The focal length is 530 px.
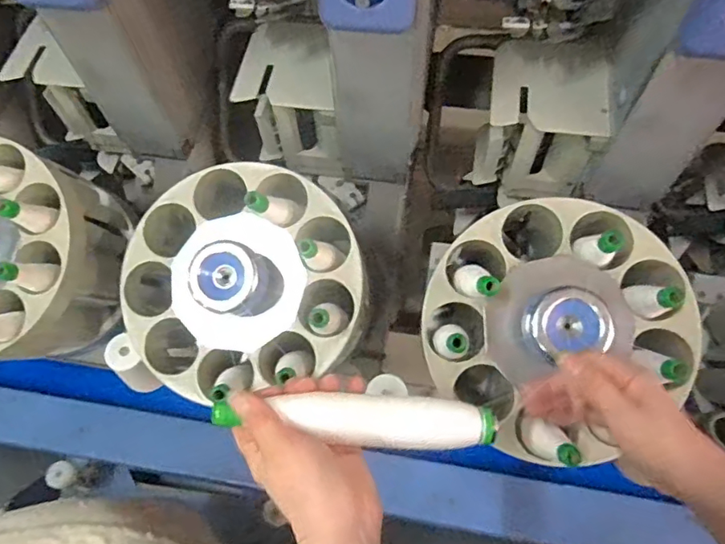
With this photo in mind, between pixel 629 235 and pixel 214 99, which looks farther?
pixel 214 99

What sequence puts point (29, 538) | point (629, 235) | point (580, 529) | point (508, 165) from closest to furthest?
point (629, 235)
point (29, 538)
point (508, 165)
point (580, 529)

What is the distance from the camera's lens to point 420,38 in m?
0.54

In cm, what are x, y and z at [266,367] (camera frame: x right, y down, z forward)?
(-9.8, 9.8, 53.9)

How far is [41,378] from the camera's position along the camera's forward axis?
1.10 meters

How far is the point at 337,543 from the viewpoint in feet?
1.02

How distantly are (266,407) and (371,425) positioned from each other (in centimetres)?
7.8

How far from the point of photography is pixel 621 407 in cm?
38.5

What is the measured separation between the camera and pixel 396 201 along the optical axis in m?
0.76

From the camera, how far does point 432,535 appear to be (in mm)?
1182

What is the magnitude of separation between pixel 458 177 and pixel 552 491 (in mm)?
577

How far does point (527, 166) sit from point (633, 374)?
422 millimetres

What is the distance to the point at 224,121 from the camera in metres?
0.83

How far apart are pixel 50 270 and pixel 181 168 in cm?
27.0

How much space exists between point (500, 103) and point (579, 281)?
26.0 centimetres

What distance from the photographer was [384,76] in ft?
1.94

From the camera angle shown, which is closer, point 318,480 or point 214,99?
point 318,480

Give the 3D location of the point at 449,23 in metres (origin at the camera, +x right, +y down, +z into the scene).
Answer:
(0.119, -0.343, 0.746)

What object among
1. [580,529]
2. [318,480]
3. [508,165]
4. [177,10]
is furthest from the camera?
[580,529]

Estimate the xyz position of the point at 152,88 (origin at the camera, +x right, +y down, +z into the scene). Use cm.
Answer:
(-26.4, -22.9, 66.3)

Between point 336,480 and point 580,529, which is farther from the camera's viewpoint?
point 580,529

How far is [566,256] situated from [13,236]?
0.59 m

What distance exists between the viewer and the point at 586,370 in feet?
1.32
